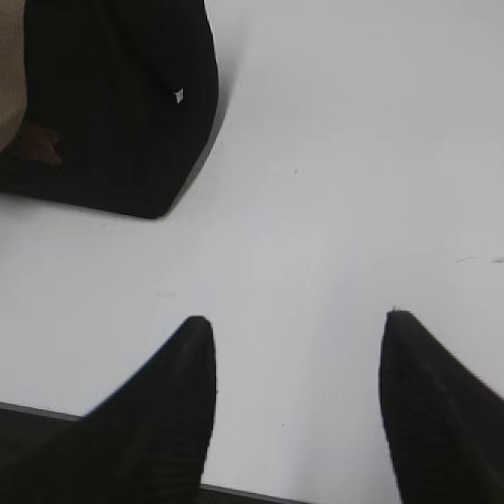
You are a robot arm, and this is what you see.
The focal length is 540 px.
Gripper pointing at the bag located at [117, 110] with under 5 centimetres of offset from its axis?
Nope.
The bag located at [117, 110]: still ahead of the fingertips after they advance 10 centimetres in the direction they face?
Yep.
